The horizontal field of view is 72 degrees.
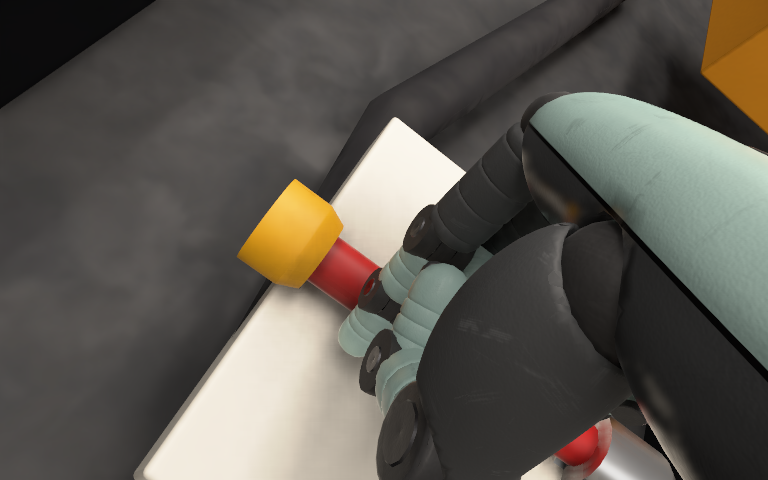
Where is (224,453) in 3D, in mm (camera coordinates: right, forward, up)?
(-44, 147, -59)

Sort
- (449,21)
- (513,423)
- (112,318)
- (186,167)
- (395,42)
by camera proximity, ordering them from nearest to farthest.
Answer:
(513,423) < (112,318) < (186,167) < (395,42) < (449,21)

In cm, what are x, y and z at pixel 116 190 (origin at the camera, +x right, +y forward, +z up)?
(-11.9, 23.6, 2.2)

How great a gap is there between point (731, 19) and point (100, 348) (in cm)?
40.8

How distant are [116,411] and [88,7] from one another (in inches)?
6.83

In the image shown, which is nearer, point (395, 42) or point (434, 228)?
point (434, 228)

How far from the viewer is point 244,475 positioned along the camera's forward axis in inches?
5.79

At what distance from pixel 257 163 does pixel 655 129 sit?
0.220m

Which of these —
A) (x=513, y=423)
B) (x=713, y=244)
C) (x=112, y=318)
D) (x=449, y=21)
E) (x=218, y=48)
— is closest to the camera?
(x=713, y=244)

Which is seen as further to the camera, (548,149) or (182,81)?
(182,81)

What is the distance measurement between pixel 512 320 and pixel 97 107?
0.240 metres

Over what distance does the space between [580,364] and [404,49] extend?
0.319m

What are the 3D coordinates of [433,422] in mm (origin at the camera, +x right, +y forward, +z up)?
(8, 89, -31)

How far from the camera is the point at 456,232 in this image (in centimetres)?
14.0

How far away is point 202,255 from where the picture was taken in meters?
0.242

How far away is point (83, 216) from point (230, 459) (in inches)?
5.36

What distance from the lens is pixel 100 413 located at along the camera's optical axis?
0.661ft

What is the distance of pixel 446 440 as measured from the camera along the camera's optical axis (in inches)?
3.47

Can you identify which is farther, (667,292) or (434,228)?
(434,228)

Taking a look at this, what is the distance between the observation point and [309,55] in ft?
1.040

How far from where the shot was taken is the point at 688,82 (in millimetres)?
523

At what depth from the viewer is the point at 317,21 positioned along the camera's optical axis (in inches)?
13.02

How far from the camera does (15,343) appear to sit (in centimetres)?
19.8
